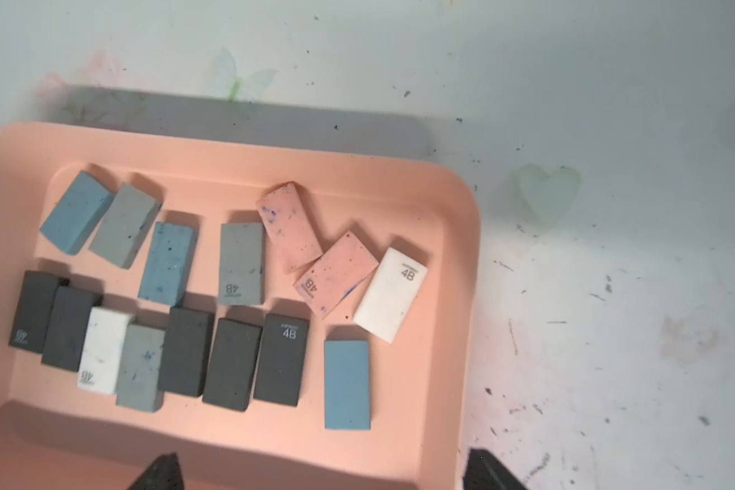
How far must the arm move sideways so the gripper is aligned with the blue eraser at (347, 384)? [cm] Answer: right 1.8 cm
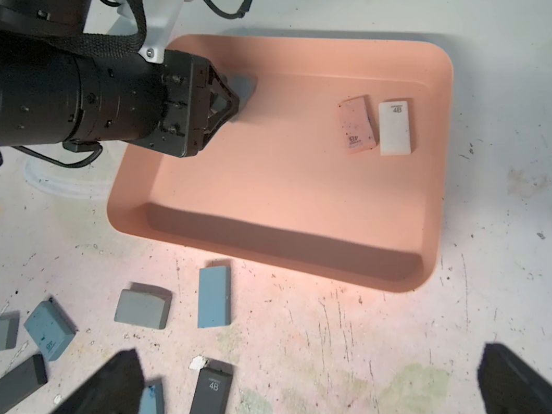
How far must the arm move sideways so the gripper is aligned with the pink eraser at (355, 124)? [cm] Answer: right 4.8 cm
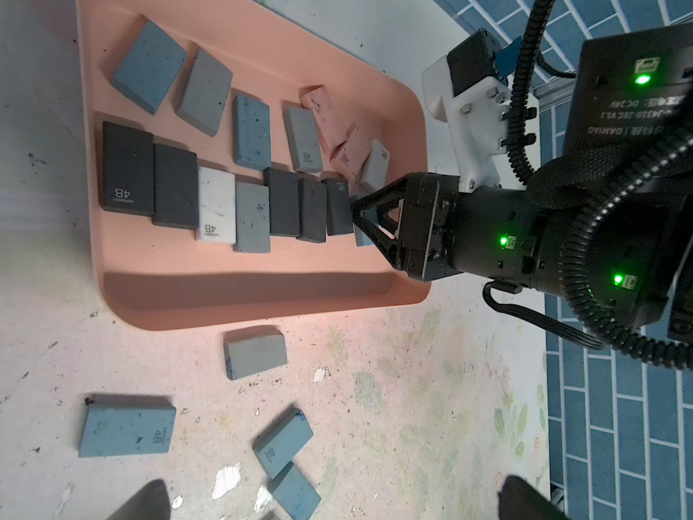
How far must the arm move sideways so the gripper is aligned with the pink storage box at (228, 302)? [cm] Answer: left 7.4 cm
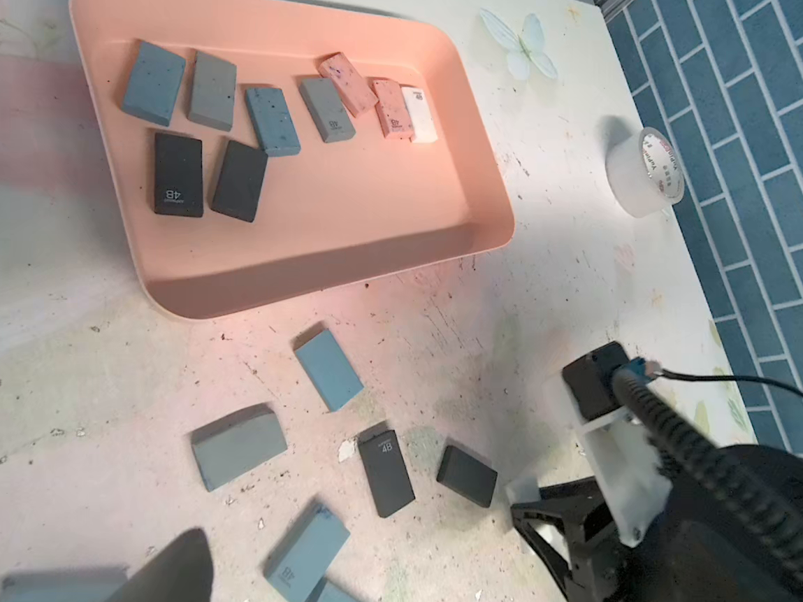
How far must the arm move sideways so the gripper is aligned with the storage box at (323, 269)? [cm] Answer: left 8.2 cm
